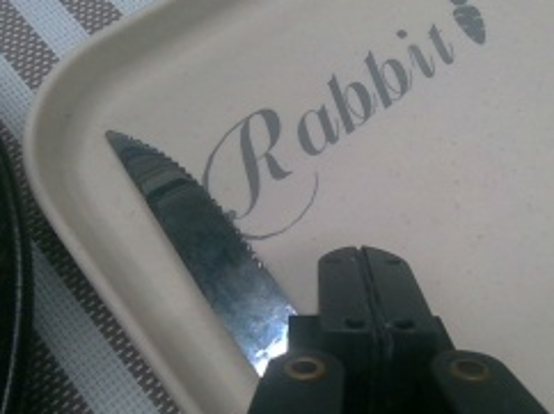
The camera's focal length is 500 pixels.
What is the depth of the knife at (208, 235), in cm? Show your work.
Actual size ≈ 1.5 cm
Endpoints: (180, 255), (231, 219)
Apparent size = sqrt((231 - 180)^2 + (255 - 219)^2) = 62 px
Distance = focal length * actual size / apparent size = 500 * 1.5 / 62 = 12.1 cm
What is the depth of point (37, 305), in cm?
11.7
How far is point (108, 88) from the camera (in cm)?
13.0
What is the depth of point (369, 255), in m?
0.10
